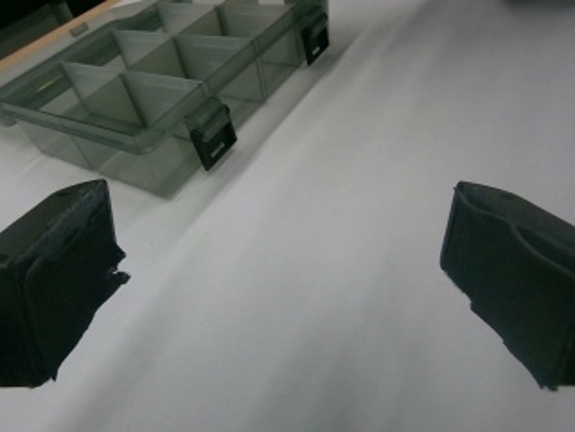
What's the distance to the box at (142, 89) from the camera position, in centimetres? Format: JSON
Answer:
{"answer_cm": 22.0}
Is it the case that the spot at (491, 364) lies farther from the camera than the spot at (518, 200)? Format: JSON
Answer:
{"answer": true}
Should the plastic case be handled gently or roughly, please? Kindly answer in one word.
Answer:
Gently
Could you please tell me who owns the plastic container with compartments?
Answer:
The photo can't show that.
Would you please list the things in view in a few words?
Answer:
Divided plastic case, white surface, dark gripper fingers
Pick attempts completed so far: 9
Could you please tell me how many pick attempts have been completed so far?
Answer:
9 pick attempts
What's the camera depth reading for the spot at (176, 263), in centimetres? Format: JSON
Answer:
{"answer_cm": 17.2}
